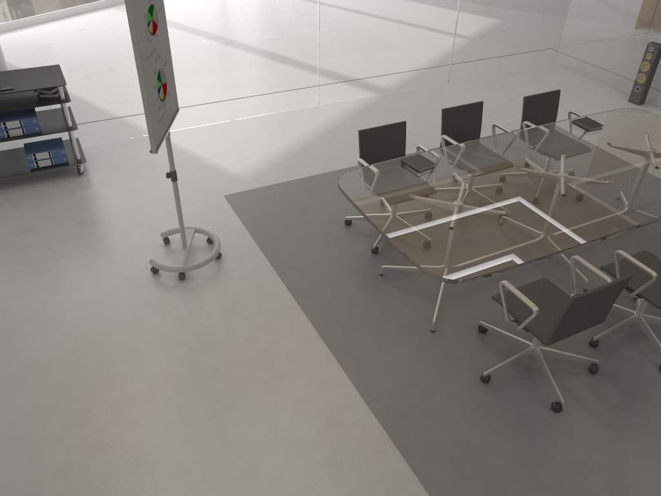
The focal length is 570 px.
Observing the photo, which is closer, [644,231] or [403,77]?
[644,231]

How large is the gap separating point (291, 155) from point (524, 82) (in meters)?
3.69

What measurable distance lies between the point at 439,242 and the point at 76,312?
2.41 m

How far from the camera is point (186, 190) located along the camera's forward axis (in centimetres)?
510

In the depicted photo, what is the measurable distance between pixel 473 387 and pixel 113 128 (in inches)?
173

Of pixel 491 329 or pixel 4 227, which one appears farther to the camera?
pixel 4 227

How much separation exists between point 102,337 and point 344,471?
176cm

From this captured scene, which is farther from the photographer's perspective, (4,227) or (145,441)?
(4,227)

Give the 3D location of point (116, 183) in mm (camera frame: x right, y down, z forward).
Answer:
(-1936, -587, 5178)

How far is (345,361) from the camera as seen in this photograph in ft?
11.4

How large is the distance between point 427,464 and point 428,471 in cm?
4

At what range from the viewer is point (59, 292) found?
155 inches

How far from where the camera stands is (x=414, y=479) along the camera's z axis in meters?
2.86

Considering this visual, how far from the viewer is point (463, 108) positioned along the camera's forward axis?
475 cm

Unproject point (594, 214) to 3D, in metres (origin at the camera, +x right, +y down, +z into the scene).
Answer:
(1.63, -0.21, 3.54)

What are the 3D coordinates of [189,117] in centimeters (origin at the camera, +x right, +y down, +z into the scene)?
(-150, -139, 610)

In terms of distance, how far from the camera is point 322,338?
143 inches

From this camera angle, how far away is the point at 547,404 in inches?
128

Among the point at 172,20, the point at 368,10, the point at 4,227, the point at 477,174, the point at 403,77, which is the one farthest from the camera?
the point at 403,77

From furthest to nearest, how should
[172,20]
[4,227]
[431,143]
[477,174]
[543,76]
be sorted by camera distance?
[543,76] → [431,143] → [172,20] → [4,227] → [477,174]

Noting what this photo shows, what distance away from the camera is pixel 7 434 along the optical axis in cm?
302

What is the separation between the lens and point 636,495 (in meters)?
2.81

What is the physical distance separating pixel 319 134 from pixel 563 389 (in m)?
3.73
